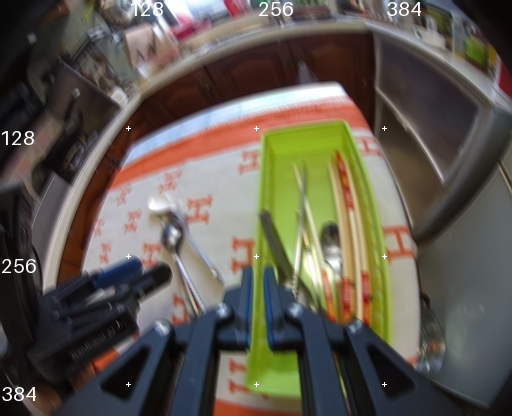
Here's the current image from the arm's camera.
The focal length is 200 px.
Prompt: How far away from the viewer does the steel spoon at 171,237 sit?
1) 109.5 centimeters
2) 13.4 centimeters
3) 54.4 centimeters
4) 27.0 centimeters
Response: 4

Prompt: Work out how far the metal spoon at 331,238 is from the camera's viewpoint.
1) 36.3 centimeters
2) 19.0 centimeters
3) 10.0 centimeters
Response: 2

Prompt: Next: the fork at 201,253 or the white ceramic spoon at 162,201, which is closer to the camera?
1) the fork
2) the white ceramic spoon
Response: 1

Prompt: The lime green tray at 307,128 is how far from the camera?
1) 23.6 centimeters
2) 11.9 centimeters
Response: 1

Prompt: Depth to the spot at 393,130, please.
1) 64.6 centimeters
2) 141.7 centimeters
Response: 1

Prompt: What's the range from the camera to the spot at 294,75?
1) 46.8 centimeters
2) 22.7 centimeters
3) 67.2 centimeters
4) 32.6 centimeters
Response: 3

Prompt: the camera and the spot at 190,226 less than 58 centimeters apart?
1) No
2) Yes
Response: 2

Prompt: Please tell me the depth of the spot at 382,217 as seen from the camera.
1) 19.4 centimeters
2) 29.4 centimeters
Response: 1

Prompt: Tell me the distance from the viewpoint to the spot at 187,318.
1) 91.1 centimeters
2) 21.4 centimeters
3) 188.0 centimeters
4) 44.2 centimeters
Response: 2

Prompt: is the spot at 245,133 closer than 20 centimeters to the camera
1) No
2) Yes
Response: 1

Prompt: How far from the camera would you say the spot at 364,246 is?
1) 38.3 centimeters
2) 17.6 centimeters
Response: 2

